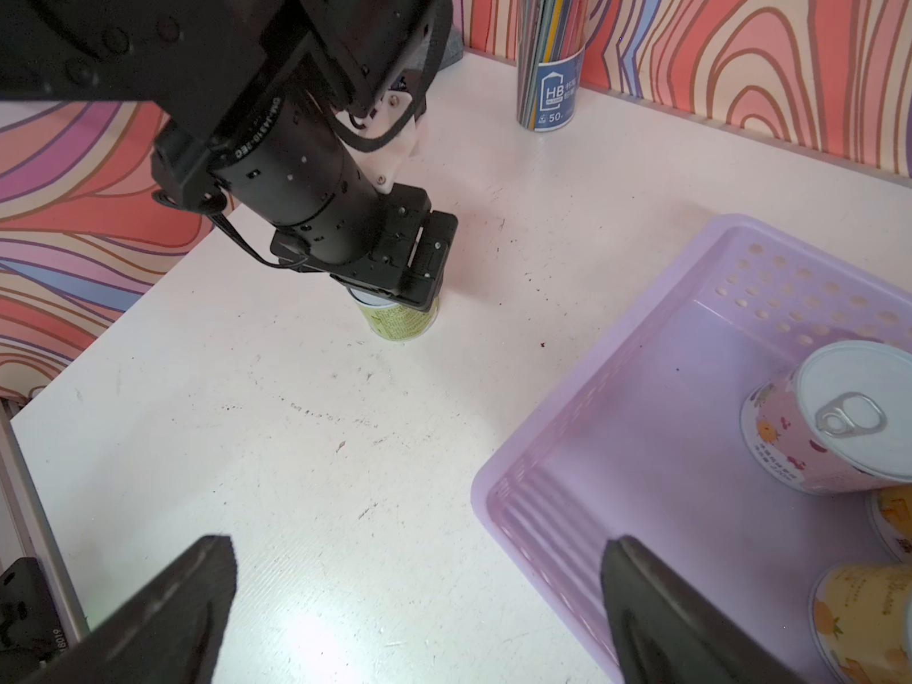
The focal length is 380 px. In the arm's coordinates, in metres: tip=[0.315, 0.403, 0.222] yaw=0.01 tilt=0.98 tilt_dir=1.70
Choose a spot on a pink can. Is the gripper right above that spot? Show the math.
Pink can: pixel (855, 414)
Going straight down, the gripper lands at: (479, 566)
Error right in the picture ≈ 0.220 m
Error up in the picture ≈ 0.070 m
Picture right, in the arm's axes = (cos(yaw), sin(yaw)) = (cos(0.01), sin(0.01)) = (1.000, 0.010)
Picture up, in the arm's axes = (-sin(yaw), cos(yaw)) = (-0.010, 1.000)
Move = error right × picture right + error up × picture up = 0.220 × (1.000, 0.010) + 0.070 × (-0.010, 1.000) = (0.219, 0.072) m
New position = tip + move = (0.315, 0.403) + (0.219, 0.072) = (0.534, 0.475) m
Length of the move = √(0.219² + 0.072²) = 0.231 m
Lined up (within 0.02 m)? 0.231 ≥ 0.02, so no
